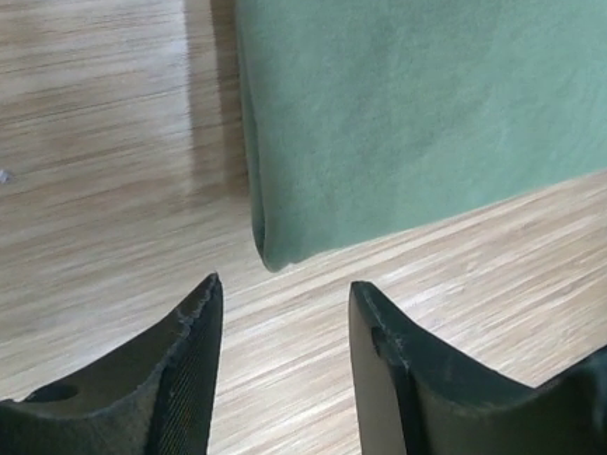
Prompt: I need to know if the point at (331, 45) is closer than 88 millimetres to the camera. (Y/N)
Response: N

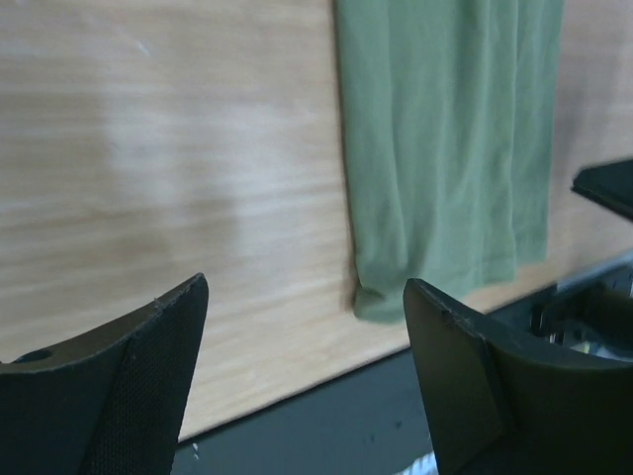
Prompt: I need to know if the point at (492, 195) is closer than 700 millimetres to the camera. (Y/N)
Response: Y

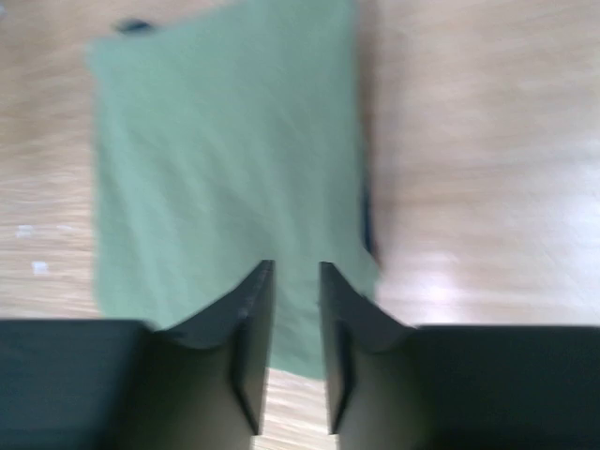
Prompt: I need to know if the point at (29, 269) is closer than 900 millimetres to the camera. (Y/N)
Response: Y

